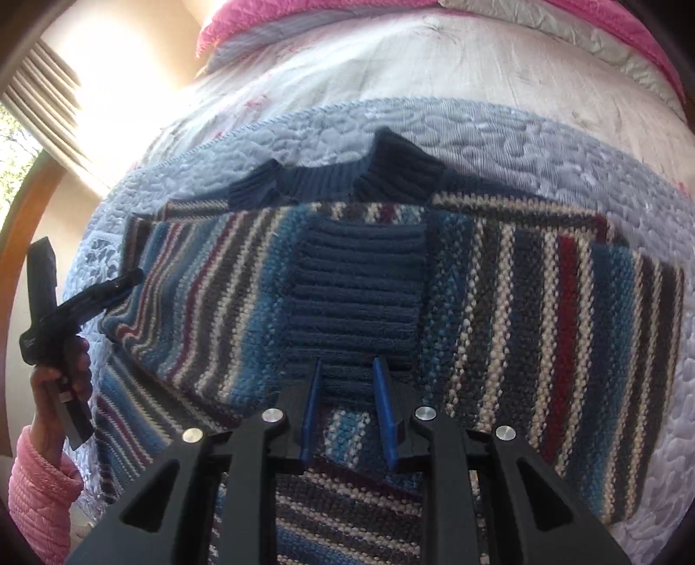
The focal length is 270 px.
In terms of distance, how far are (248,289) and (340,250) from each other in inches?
2.50

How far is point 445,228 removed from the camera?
14.0 centimetres

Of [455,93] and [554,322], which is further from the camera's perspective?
[455,93]

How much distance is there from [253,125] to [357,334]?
1.020 ft

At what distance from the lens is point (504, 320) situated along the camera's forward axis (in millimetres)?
117

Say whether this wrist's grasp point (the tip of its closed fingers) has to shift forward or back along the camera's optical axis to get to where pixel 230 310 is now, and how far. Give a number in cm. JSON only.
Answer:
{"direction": "forward", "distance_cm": 3.1}

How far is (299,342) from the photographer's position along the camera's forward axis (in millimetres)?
139

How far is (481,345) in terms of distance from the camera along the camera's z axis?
0.12 metres

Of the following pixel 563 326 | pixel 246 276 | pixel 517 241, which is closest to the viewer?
pixel 563 326

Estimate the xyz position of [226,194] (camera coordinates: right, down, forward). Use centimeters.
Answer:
(-12.3, -10.4, 23.8)

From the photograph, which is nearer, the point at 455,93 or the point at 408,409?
the point at 408,409

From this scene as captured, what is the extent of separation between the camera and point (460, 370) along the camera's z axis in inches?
4.63

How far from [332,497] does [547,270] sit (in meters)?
0.17

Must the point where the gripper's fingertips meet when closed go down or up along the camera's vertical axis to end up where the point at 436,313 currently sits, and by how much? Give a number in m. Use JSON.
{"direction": "up", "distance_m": 0.028}

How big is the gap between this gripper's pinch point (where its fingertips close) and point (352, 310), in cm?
3.1

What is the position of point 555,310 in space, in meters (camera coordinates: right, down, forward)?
(0.109, 0.007, 0.108)

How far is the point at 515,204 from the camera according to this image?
0.13m

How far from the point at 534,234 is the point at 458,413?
10.6 cm

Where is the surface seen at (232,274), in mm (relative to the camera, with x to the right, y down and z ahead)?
(-78, -15, 170)

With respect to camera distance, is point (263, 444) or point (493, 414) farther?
point (493, 414)

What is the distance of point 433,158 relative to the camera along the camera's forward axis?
0.15 metres

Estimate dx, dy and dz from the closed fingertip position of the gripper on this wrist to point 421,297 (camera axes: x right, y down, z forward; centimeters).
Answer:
(3.7, -3.6, 0.3)

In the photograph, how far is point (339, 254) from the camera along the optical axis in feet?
0.49

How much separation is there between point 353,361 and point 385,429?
0.179ft

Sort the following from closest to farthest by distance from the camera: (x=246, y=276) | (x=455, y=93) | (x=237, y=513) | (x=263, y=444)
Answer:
(x=237, y=513) → (x=263, y=444) → (x=246, y=276) → (x=455, y=93)

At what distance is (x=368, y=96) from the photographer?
232 millimetres

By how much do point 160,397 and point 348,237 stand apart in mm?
202
